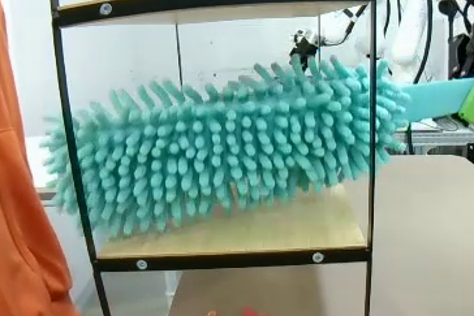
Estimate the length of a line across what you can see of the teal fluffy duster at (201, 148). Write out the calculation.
Physical size ≈ 20.3 cm
Edges: (81, 168), (369, 122)
Size in the image = √((369 - 81)² + (168 - 122)²) = 292 px
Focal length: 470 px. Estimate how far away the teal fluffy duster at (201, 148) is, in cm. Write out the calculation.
Distance = focal length × physical size / size in the image = 470 × 20.3 / 292 = 32.7 cm
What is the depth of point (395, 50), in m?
1.880
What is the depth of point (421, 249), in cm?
66.5
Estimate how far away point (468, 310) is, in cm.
51.7
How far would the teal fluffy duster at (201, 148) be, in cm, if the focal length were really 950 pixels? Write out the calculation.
Distance = focal length × physical size / size in the image = 950 × 20.3 / 292 = 66.0 cm
